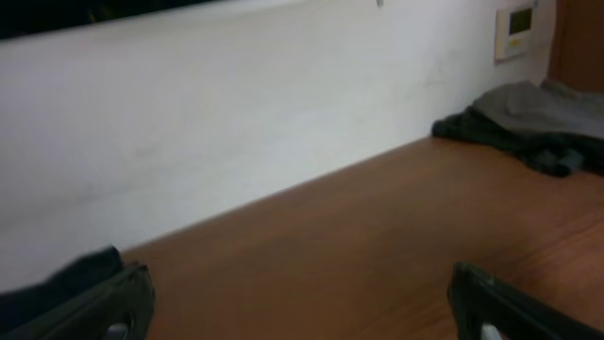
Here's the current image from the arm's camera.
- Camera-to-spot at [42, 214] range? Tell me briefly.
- 517 millimetres, roughly.
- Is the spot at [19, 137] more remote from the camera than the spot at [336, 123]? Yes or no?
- no
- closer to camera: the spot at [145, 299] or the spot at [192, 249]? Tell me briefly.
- The spot at [145, 299] is the nearer one.
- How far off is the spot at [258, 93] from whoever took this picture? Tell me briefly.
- Depth: 589 millimetres.
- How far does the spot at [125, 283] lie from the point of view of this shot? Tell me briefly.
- Roughly 81 millimetres.
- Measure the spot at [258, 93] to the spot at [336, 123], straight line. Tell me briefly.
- Just about 187 millimetres.
